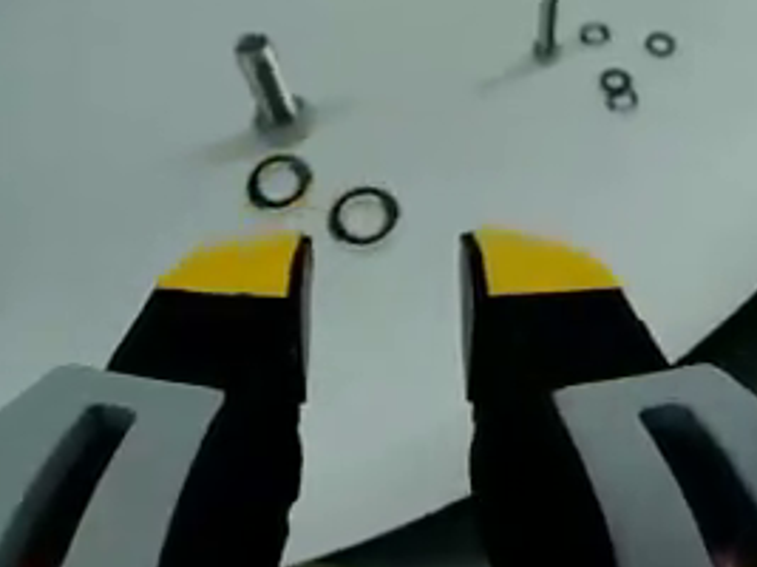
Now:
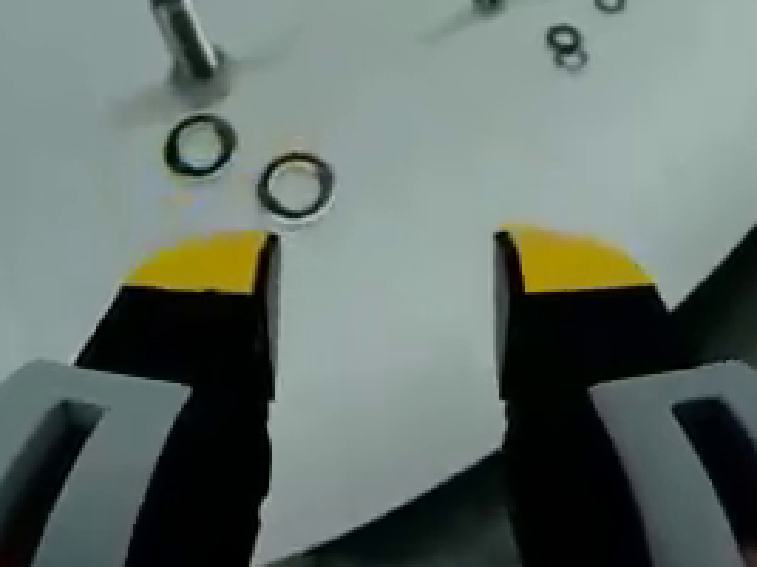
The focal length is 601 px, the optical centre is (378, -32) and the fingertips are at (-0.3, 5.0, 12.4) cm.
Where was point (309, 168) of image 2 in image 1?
[377, 201]
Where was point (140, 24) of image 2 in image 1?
[225, 75]
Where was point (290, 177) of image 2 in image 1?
[358, 208]
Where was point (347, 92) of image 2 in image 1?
[415, 136]
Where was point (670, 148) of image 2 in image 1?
[716, 182]
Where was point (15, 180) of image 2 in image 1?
[106, 210]
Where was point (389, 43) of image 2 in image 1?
[454, 91]
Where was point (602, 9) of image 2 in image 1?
[653, 53]
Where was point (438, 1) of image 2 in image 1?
[497, 51]
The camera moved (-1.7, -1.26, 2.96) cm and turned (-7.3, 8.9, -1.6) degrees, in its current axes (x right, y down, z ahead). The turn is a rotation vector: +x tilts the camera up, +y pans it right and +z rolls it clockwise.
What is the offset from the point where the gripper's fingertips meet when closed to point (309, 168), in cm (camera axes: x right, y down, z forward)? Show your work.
In image 1: (377, 201)
Lens distortion: too large to triangulate
Depth by eye: about 26.3 cm
Right of the camera: about -3.1 cm
Down from the camera: about 9.2 cm
From the fingertips = (right, down, depth) - fingertips = (-3.1, 9.2, 26.3) - (-0.3, 5.0, 12.4) = (-2.8, 4.2, 13.9) cm
Between the fingers? no
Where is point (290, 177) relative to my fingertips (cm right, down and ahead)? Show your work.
In image 1: (358, 208)
Lens distortion: too large to triangulate
Depth by eye: about 26.1 cm
Right of the camera: about -4.0 cm
Down from the camera: about 9.5 cm
From the fingertips = (right, down, depth) - fingertips = (-4.0, 9.5, 26.1) - (-0.3, 5.0, 12.4) = (-3.7, 4.5, 13.7) cm
Between the fingers? no
